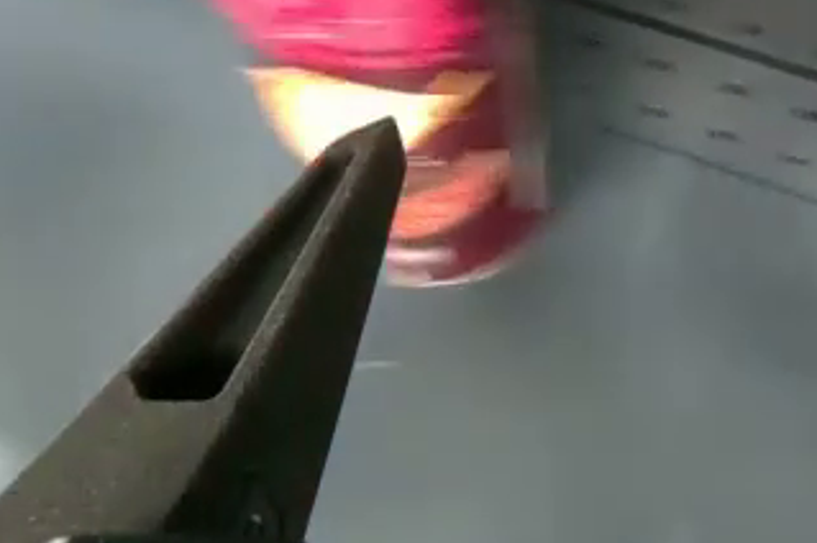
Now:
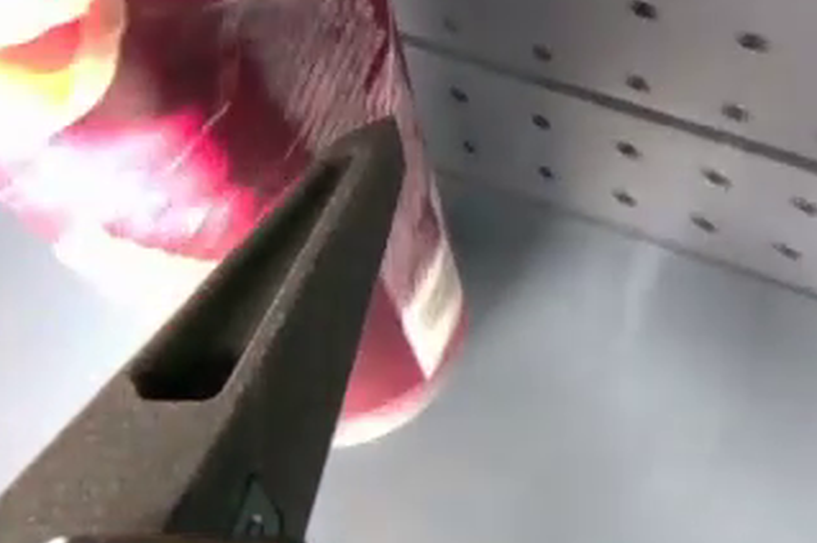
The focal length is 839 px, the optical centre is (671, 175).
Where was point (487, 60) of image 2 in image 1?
out of view
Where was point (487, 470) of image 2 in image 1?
[533, 339]
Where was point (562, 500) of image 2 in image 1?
[596, 365]
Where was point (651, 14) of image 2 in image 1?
out of view
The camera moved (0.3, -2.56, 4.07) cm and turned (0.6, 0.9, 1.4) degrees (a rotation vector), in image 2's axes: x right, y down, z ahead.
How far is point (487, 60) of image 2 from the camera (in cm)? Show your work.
In image 1: out of view, so can't triangulate
Estimated depth ≈ 22.4 cm
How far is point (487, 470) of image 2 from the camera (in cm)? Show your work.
In image 1: (533, 339)
Lens distortion: small
Corrected for the turn = (533, 339) rotated by (-0.6, -0.9, -1.4) degrees = (523, 352)
Disparity in y = 352 - 470 = -118 px
Pixels from centre = 352 - 175 = 177 px
Depth = (focal length * move down - pixels from centre * move ahead) / disparity = (839 * (-2.56) - 177 * 4.07) / (-118) = (-2147.84 - 720.39) / (-118) = -2868.23 / (-118) = 24.3 cm
